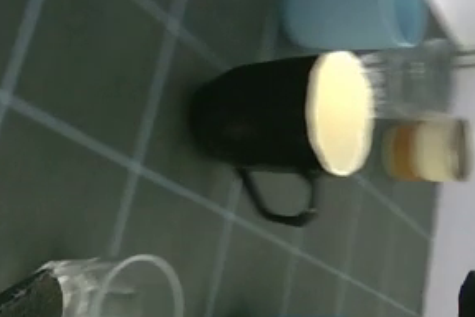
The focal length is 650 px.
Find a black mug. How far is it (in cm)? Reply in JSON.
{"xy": [284, 116], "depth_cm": 41.7}
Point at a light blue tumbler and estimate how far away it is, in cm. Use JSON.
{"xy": [365, 5], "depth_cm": 52.1}
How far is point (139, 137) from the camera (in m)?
0.435
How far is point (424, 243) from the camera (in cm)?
87.9
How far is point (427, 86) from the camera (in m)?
0.700
